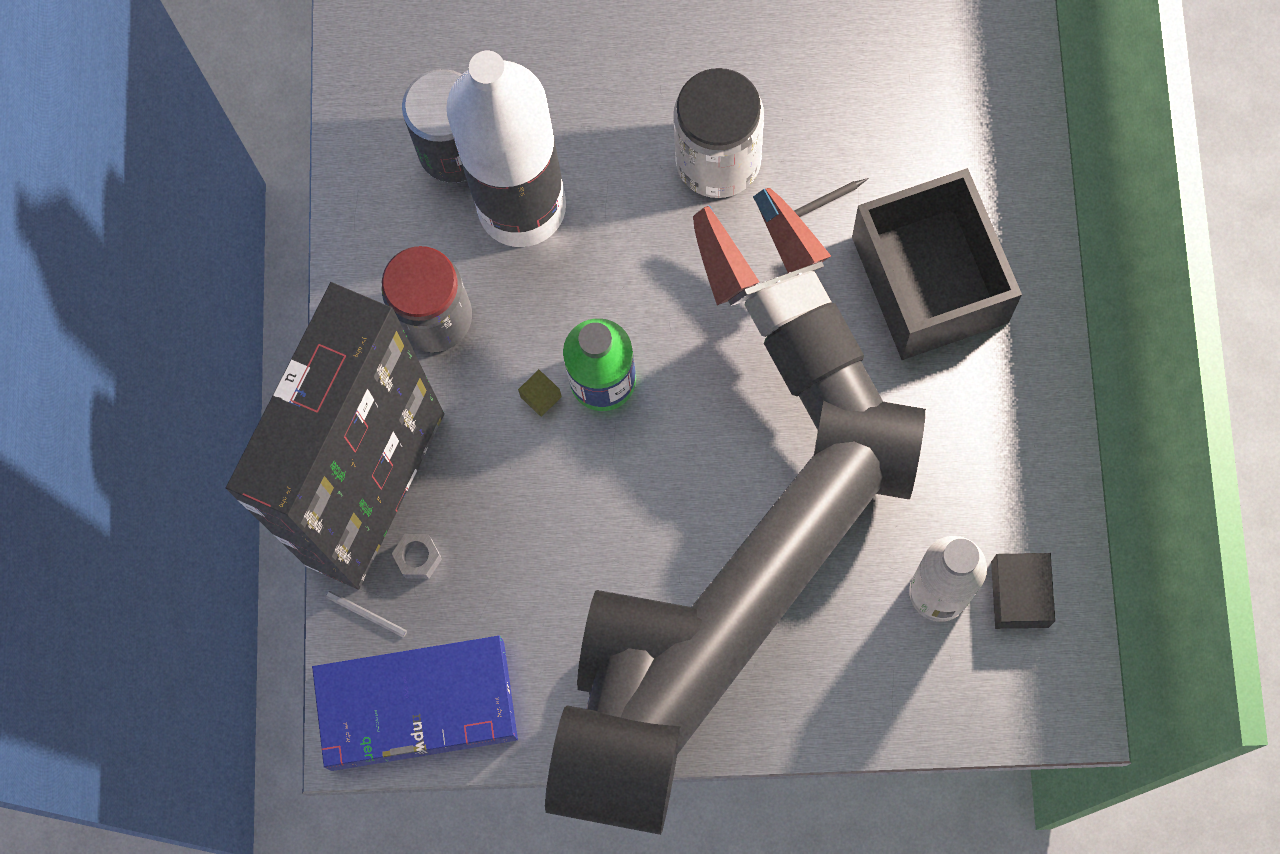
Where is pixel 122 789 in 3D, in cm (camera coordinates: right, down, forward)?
(-52.9, 37.0, 200.8)

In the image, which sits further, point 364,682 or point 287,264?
point 287,264

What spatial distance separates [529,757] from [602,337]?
39.0 cm

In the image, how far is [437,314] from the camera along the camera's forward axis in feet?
5.937

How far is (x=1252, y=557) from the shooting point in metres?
2.630

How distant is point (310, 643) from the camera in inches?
72.16

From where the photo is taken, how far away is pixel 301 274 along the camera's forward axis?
2.784m

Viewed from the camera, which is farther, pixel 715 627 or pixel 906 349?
pixel 906 349

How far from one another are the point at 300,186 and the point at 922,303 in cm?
121.7

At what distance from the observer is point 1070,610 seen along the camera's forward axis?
1816 millimetres

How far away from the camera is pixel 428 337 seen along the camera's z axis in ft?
6.078

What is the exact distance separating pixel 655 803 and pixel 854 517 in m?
0.352

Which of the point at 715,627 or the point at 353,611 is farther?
the point at 353,611

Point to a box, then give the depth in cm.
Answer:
[414, 703], 177.5 cm

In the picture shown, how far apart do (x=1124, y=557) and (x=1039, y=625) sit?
0.199 m

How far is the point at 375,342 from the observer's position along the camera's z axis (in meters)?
1.573

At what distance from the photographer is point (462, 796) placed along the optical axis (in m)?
2.584

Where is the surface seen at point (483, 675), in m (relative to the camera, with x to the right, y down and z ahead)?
(-0.142, 0.225, 1.780)
